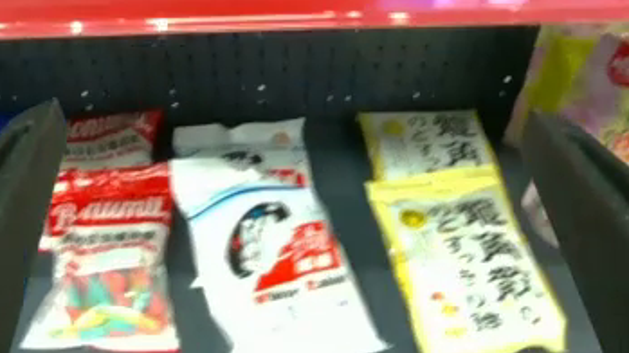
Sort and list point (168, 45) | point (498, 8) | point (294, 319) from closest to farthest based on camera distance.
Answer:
1. point (498, 8)
2. point (294, 319)
3. point (168, 45)

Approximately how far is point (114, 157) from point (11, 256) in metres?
0.51

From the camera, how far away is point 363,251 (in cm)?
55.9

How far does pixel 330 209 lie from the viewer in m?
0.58

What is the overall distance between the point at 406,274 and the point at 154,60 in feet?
1.04

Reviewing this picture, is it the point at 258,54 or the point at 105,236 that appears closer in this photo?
the point at 105,236

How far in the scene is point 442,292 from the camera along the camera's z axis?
0.52 m

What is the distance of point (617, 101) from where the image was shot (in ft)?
1.63

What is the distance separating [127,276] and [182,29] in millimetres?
360

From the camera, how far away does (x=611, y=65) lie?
1.649 ft

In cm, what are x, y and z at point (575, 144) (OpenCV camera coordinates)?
(4.9, -0.6, 11.7)

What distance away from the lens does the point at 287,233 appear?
498 mm

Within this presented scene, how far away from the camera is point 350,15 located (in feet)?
0.62

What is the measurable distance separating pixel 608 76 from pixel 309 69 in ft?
0.88

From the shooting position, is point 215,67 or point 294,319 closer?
point 294,319

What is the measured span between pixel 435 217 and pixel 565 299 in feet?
0.43

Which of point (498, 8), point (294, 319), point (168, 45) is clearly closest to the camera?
point (498, 8)

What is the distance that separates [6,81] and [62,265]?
0.702ft

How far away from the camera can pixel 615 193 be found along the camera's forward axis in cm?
10.7

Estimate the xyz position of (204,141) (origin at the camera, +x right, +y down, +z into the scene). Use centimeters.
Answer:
(-11.4, -3.6, 59.8)

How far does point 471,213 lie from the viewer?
1.873 feet

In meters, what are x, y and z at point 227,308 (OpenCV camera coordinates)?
(-0.073, 0.109, 0.487)

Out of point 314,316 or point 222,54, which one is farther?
point 222,54
